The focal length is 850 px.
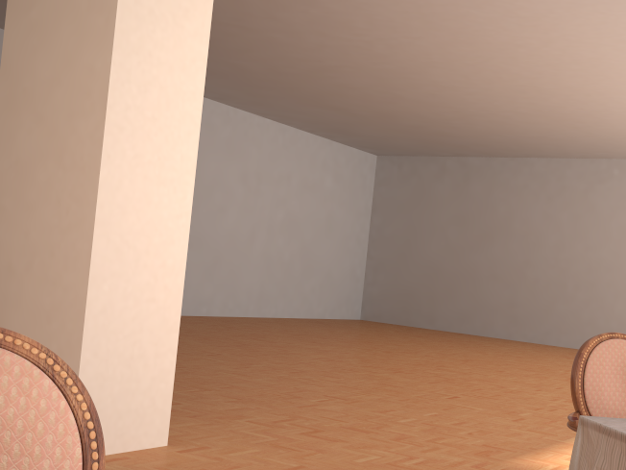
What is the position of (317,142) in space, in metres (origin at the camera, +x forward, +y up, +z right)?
(18.72, 2.01, 0.10)

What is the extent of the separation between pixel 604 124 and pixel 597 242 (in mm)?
3961

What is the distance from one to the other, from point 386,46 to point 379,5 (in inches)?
63.7

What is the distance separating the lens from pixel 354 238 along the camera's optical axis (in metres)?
20.1

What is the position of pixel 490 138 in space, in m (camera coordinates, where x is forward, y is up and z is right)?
(16.67, 1.89, 3.49)

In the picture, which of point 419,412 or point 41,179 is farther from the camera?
point 419,412

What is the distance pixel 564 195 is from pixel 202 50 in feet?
47.1

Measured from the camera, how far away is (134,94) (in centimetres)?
444

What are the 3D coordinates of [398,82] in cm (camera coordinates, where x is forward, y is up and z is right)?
(1283, 229, 129)

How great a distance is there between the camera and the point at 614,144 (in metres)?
15.8

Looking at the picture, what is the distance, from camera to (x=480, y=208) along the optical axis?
1900 cm

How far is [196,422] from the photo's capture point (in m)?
5.52

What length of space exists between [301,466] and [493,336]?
14.6 meters

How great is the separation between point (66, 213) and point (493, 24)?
6.48 meters

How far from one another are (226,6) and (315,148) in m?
8.68

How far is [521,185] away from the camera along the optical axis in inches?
727

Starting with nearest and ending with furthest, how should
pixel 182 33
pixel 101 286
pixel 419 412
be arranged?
pixel 101 286 → pixel 182 33 → pixel 419 412

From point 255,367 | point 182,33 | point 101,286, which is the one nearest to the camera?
point 101,286

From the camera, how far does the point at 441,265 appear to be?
1942 centimetres

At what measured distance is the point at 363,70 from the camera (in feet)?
40.6

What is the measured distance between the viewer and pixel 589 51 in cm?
1009

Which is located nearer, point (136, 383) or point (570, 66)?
point (136, 383)

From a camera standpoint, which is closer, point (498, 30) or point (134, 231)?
point (134, 231)
